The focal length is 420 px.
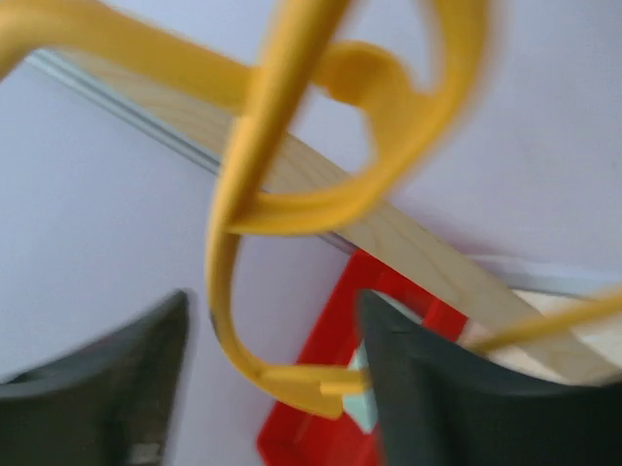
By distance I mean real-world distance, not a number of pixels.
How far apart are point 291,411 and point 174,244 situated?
1.300ft

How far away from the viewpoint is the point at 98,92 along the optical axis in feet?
2.23

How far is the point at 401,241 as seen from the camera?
19.8 centimetres

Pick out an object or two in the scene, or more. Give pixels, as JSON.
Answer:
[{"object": "yellow hanger", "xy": [273, 97]}]

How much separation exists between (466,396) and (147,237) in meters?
0.73

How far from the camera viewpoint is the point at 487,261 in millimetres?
660

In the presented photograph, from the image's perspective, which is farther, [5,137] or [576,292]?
[5,137]

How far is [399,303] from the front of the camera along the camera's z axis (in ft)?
2.50

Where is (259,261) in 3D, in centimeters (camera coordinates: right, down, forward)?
(-10.2, 5.6, 81.6)

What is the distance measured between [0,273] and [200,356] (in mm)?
358

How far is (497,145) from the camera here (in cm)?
38.9

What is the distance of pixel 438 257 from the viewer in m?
0.20

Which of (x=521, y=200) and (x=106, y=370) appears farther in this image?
(x=521, y=200)

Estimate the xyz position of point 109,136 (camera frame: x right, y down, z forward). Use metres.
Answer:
(-0.346, -0.166, 0.701)

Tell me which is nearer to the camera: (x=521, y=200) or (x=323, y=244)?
(x=521, y=200)

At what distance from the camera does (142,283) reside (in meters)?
0.72

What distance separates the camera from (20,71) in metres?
0.65

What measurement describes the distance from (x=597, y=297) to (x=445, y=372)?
0.53m
